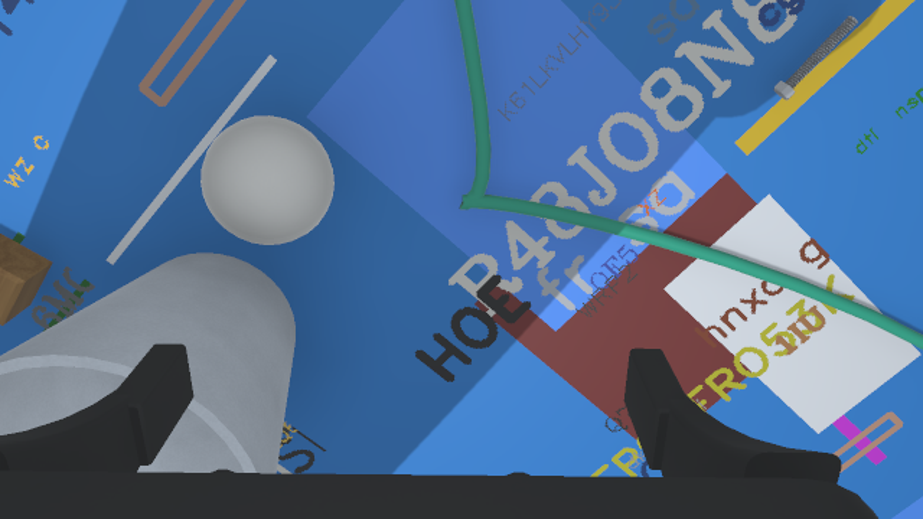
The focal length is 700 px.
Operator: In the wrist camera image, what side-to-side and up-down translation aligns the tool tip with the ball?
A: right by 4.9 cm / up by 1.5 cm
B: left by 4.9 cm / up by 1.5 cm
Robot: B: left by 4.9 cm / up by 1.5 cm
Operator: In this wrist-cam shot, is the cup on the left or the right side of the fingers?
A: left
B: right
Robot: A: left
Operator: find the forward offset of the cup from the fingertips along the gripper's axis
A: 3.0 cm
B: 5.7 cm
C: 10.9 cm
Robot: B: 5.7 cm
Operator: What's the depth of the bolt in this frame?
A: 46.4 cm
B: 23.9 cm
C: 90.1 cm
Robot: B: 23.9 cm
